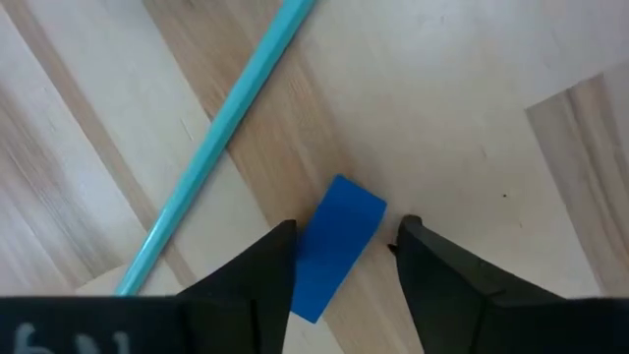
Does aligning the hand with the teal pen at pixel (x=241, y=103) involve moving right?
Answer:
Nope
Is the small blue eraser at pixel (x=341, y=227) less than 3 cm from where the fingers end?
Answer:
Yep
